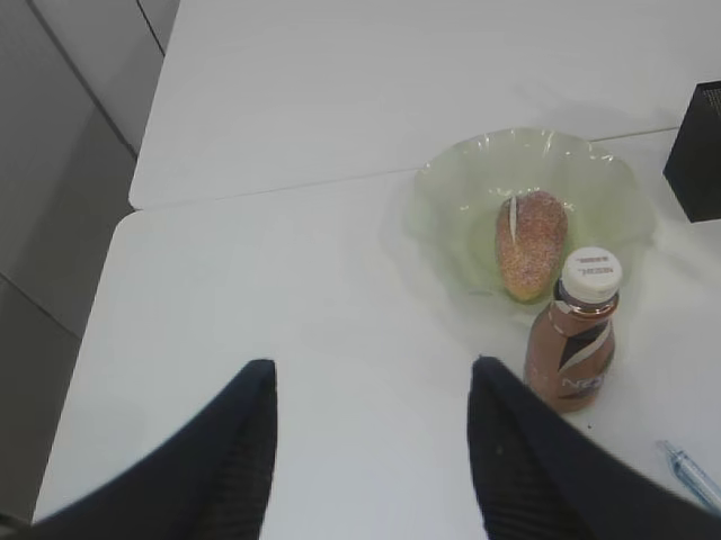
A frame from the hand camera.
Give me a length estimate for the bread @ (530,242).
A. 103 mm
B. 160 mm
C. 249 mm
A. 103 mm
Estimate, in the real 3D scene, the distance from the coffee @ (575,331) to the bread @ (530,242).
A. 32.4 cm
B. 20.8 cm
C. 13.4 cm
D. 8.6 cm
C. 13.4 cm
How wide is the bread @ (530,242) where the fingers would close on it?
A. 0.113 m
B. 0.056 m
B. 0.056 m
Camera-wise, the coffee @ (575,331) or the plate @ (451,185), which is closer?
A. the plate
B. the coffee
B. the coffee
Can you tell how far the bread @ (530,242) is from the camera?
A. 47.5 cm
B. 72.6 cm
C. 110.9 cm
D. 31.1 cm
A. 47.5 cm
